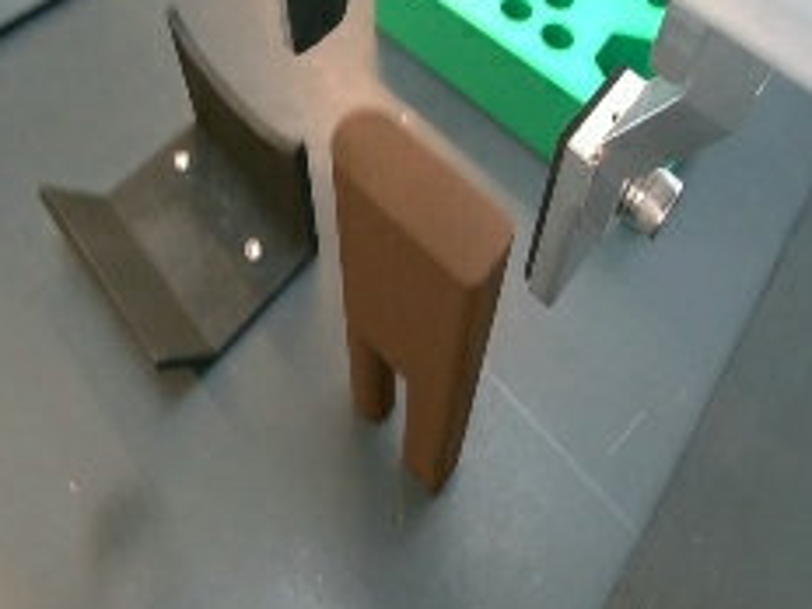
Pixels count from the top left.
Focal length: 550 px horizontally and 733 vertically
**Question:** Estimate the camera's range to the block @ (421, 250). (Unit: inches)
**Answer:** Maybe 6.3 inches.

**Question:** How long is the block @ (421, 250) in reality? (Unit: inches)
**Answer:** close to 5.4 inches

